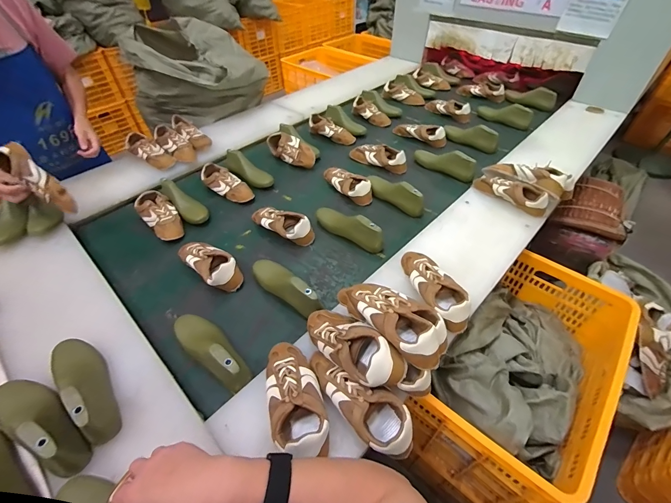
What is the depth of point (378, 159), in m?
1.212
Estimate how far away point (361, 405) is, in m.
0.545
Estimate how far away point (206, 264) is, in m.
0.847
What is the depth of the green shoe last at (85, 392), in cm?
60.9
